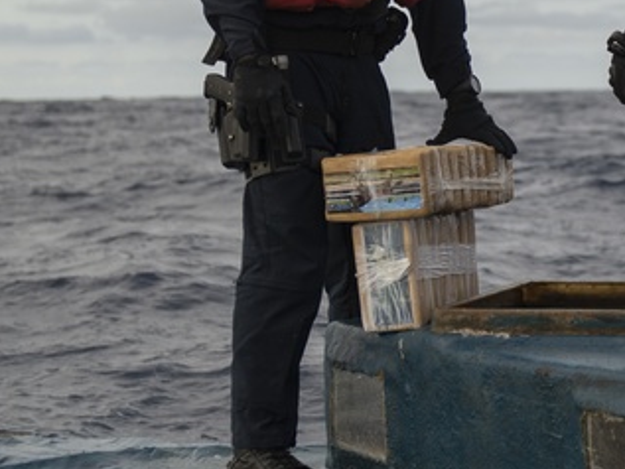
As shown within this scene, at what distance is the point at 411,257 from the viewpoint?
12.8 feet

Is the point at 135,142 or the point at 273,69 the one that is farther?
the point at 135,142

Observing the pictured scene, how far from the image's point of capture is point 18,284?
13626 mm

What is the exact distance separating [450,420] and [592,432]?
493 millimetres

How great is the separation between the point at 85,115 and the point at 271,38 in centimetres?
6709

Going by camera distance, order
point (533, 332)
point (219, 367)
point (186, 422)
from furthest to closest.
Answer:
point (219, 367), point (186, 422), point (533, 332)

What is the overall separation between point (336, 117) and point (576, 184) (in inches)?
803

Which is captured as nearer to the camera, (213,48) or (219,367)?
(213,48)

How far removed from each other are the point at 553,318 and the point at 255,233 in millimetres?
898

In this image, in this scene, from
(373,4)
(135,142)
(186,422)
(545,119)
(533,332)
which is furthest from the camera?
(545,119)

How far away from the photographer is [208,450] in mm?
5011

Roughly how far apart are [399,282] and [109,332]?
7.53 meters

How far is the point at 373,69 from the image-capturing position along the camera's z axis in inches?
179

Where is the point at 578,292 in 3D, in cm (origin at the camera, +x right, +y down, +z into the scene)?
(74, 16, 439)

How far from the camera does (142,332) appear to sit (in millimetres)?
11268

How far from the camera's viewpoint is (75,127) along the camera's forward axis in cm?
5353

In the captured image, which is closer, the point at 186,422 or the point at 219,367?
the point at 186,422

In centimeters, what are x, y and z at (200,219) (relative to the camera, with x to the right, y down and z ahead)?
(-137, -19, 1987)

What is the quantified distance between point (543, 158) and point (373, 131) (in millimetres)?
26082

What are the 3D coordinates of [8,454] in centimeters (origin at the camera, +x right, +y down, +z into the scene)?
(-91, 66, 494)

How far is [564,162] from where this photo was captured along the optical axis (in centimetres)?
2888

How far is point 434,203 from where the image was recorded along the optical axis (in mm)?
3909

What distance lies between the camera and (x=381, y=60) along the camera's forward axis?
462cm
